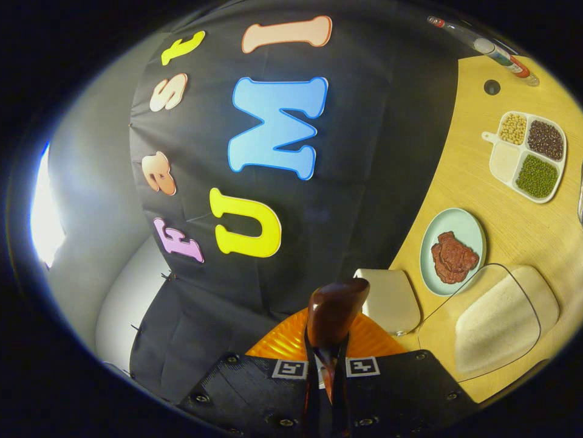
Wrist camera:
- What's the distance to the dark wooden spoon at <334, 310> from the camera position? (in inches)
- 3 in.
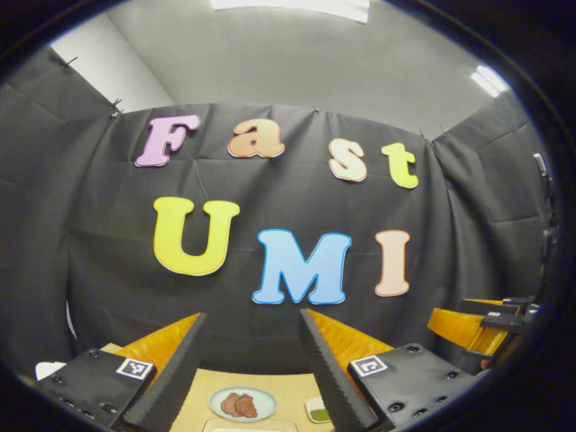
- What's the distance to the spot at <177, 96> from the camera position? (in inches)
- 78 in.
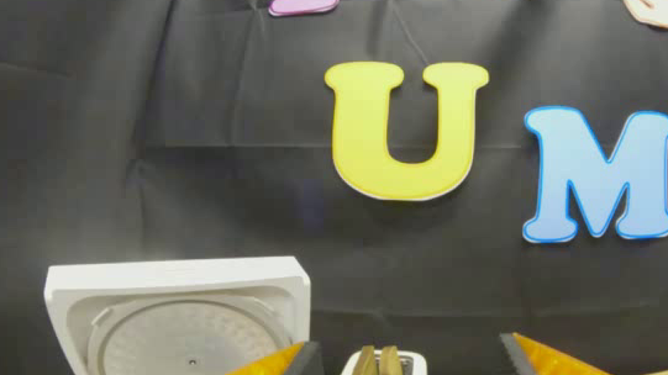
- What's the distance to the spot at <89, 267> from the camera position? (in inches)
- 12 in.
